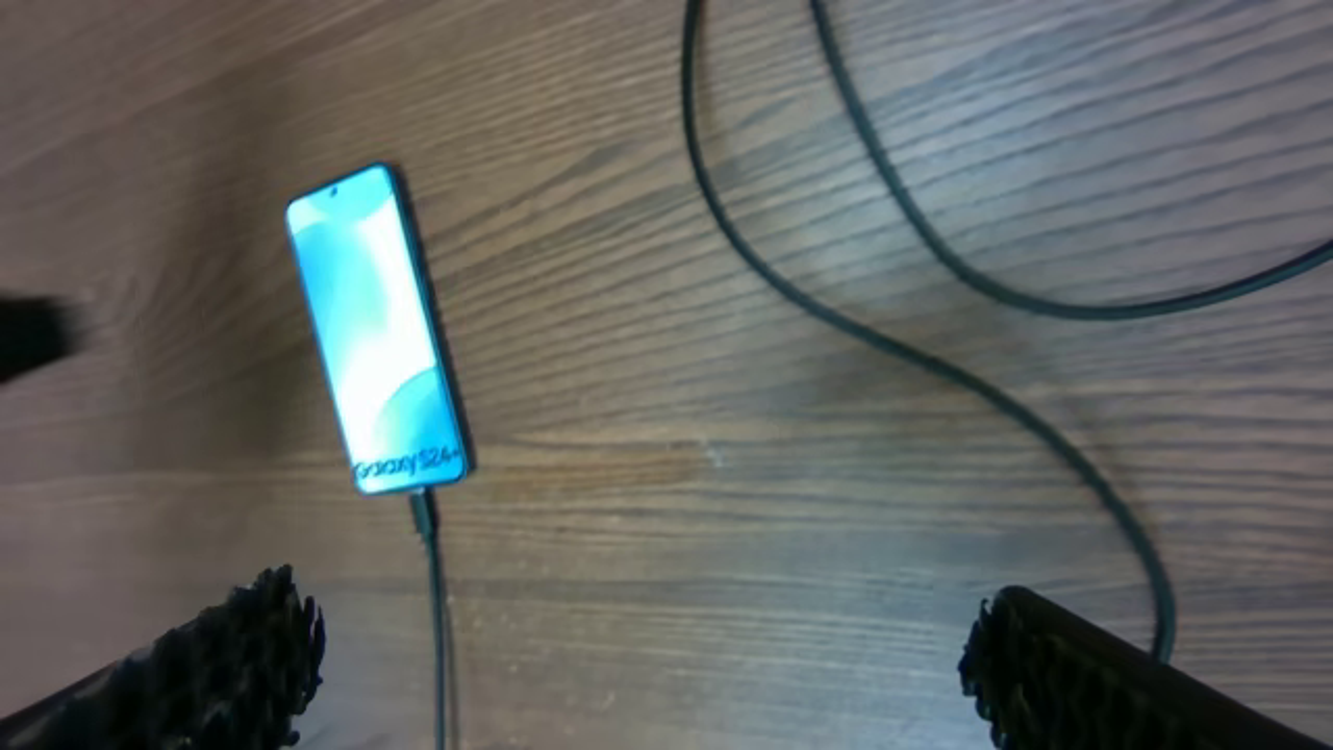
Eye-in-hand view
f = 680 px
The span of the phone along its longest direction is 157 millimeters.
